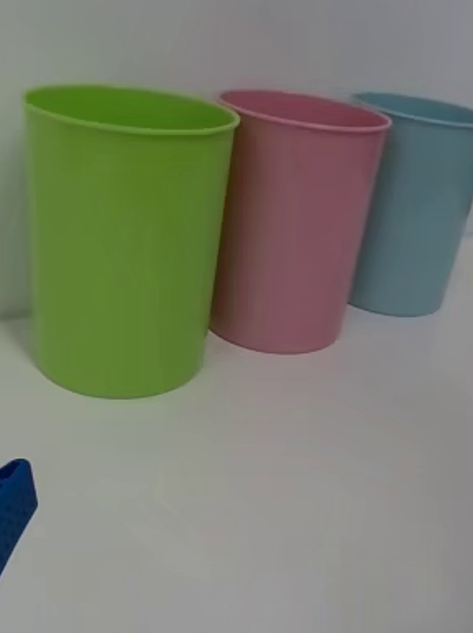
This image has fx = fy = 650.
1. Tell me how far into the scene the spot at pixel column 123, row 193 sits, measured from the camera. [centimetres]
about 43.5 centimeters
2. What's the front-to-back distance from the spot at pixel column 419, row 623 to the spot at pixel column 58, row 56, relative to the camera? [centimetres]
about 16.7 centimeters
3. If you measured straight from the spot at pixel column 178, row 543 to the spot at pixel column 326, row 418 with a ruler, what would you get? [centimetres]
about 17.1 centimeters
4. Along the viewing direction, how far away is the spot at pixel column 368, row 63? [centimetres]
about 69.9 centimeters
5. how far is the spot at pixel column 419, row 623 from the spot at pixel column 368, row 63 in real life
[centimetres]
about 56.9 centimeters
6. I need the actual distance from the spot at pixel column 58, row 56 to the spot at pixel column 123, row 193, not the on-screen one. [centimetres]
about 17.1 centimeters
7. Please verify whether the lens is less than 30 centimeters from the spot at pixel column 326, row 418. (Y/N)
N
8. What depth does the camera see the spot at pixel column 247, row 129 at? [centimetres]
about 51.0 centimeters
